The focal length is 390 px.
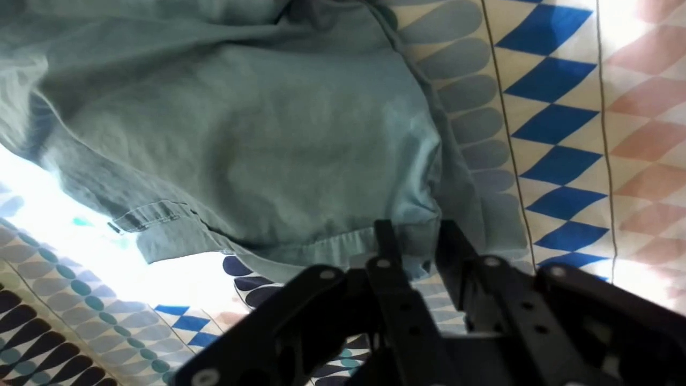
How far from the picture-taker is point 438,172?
176mm

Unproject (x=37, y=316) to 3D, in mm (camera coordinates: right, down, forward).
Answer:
(-290, 113, 370)

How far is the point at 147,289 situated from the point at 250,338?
0.276 meters

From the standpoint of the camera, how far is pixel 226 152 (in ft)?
0.582

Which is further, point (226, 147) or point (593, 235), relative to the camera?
point (593, 235)

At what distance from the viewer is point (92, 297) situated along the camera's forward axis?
34.5cm

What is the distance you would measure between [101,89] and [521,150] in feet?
0.676

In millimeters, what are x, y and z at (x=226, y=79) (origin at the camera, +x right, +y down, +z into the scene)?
(-52, -51, 171)

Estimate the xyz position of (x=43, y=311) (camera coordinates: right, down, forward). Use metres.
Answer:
(-0.278, 0.106, 0.362)

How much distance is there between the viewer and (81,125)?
6.86 inches

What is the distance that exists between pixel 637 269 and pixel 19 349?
0.523 meters

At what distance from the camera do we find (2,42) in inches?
6.90

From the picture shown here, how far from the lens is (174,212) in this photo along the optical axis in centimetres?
24.9

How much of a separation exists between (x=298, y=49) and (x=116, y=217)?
16.9 cm

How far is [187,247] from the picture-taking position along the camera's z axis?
26.5 cm

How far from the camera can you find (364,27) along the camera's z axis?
0.607ft

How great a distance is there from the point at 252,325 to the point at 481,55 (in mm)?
158

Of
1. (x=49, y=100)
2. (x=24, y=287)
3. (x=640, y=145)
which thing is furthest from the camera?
(x=24, y=287)

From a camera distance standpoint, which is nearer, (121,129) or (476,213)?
(121,129)

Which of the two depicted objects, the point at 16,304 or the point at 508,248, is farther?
the point at 16,304

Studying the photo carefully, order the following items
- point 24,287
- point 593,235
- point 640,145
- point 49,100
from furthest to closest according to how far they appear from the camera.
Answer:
point 24,287 → point 593,235 → point 640,145 → point 49,100

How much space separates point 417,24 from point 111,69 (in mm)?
136

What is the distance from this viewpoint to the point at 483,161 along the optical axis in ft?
0.715
